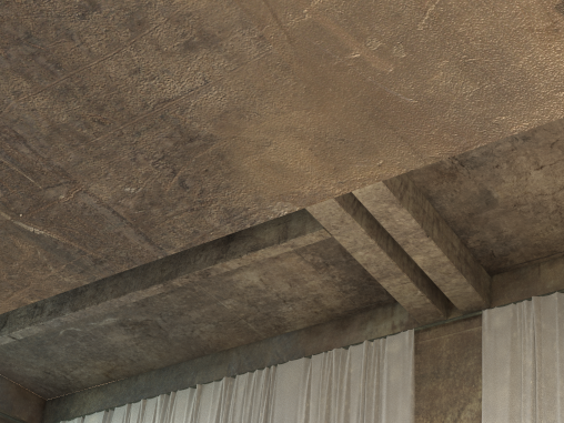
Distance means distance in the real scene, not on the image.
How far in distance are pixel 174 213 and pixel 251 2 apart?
48.5 inches

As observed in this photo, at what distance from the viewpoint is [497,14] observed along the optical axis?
336 cm

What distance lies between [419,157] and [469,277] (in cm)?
958

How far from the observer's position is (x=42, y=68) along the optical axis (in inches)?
150

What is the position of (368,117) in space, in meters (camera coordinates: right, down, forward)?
(0.33, -0.35, 3.80)

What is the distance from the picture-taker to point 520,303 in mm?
13114

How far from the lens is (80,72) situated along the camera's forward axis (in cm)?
381

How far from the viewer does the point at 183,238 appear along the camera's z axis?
14.9 ft

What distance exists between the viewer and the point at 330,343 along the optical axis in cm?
1505

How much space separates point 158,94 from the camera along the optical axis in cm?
385

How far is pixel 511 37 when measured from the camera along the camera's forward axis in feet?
11.2

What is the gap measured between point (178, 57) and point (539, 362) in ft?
31.9

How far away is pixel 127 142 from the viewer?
4.08 meters

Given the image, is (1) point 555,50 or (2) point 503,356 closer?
(1) point 555,50

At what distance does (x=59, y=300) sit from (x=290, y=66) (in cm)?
1226

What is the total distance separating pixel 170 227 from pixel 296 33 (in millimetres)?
1287

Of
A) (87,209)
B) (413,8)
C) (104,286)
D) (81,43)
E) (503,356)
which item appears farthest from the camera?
(104,286)

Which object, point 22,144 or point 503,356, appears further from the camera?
point 503,356

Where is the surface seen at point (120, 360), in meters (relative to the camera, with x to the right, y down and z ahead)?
(-2.79, 2.56, 17.04)

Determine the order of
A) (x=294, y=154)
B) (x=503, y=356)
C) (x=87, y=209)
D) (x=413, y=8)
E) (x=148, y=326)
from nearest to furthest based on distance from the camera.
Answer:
1. (x=413, y=8)
2. (x=294, y=154)
3. (x=87, y=209)
4. (x=503, y=356)
5. (x=148, y=326)

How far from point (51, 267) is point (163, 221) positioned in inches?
28.9

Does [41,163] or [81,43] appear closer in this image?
[81,43]

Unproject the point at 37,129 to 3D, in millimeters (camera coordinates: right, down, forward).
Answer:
(-950, -304, 4079)
